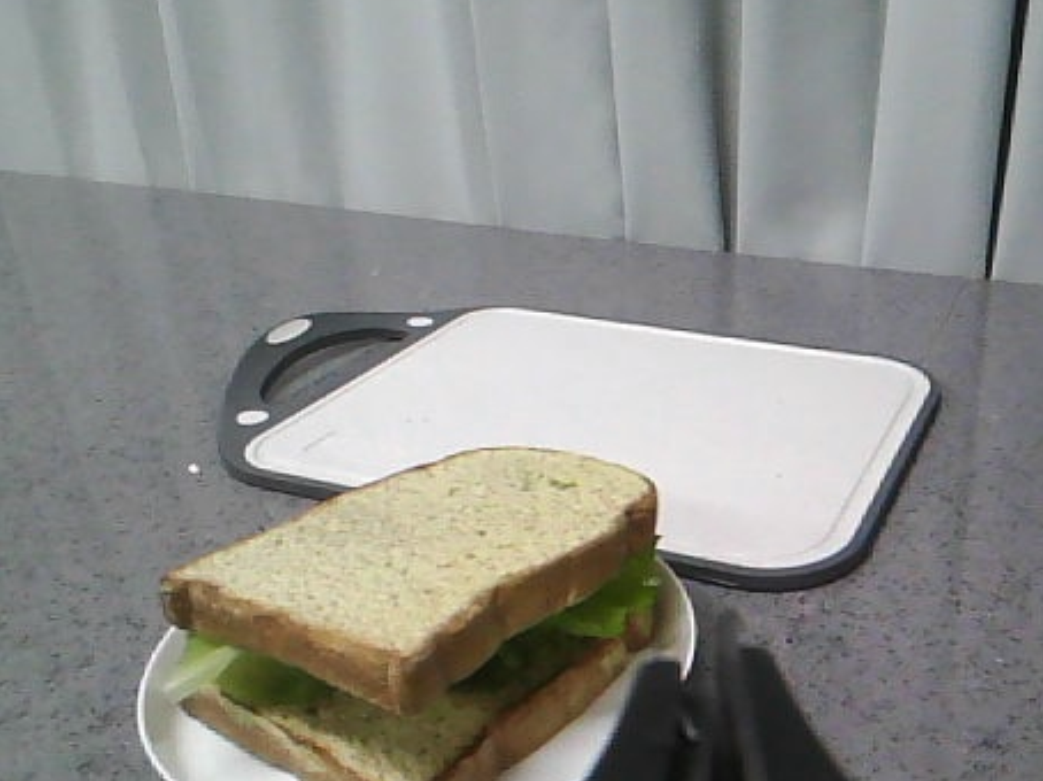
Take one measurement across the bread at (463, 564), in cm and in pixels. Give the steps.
Real size ≈ 13.8 cm
Edge pixels: (265, 654), (648, 481)
Size in the image = √((648 − 265)² + (654 − 481)²) = 420 px
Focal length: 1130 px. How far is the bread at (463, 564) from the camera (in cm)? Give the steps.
Depth = focal length × real size ÷ size in the image = 1130 × 13.8 ÷ 420 = 37.1 cm
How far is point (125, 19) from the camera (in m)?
0.983
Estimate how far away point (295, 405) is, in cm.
60.4
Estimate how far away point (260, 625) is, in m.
0.333
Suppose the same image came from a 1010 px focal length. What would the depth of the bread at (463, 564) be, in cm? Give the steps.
Depth = focal length × real size ÷ size in the image = 1010 × 13.8 ÷ 420 = 33.2 cm
